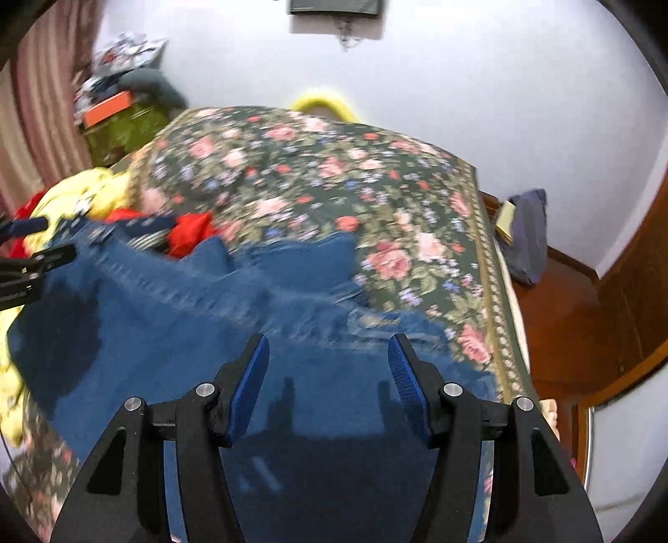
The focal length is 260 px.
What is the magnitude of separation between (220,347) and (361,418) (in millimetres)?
122

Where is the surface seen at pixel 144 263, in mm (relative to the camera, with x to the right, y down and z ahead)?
(-185, -14, 220)

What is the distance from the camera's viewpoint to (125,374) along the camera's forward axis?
0.166 metres

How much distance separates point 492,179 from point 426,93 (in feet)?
1.821

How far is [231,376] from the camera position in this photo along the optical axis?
0.082m

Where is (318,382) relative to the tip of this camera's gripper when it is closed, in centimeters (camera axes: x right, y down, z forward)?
(-0.5, 4.3, 5.4)

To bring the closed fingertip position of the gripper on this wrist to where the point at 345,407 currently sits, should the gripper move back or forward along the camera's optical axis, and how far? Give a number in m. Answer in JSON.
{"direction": "forward", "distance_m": 0.042}

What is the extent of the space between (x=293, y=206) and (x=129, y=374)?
0.312 meters

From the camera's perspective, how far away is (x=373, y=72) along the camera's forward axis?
0.874 metres

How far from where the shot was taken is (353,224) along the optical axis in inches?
13.96

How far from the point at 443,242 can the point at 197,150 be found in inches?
19.06

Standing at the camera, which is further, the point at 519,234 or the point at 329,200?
the point at 519,234

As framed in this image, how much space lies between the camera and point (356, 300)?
0.238 m

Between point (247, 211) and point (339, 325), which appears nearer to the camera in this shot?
point (339, 325)

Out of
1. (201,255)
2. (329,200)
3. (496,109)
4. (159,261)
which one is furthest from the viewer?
(496,109)

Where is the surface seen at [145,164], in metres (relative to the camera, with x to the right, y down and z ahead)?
(-0.355, -0.222, 0.385)

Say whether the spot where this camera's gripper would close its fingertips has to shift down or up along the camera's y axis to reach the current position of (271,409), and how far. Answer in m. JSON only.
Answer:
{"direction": "down", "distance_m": 0.061}

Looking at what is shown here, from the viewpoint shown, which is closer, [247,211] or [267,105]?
[247,211]

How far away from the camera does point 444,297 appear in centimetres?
33.3

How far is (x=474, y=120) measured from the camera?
0.883 meters

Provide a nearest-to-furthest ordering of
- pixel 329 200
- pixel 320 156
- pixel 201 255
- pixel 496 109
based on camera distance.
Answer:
1. pixel 201 255
2. pixel 329 200
3. pixel 320 156
4. pixel 496 109

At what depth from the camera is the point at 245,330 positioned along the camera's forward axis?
7.97 inches

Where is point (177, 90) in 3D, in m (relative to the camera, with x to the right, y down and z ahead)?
(-0.899, -1.140, 1.081)

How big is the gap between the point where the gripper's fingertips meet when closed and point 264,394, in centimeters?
8.4

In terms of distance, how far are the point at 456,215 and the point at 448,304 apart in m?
0.204

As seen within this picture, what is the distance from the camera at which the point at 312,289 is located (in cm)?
24.4

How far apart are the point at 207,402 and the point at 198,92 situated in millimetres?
1667
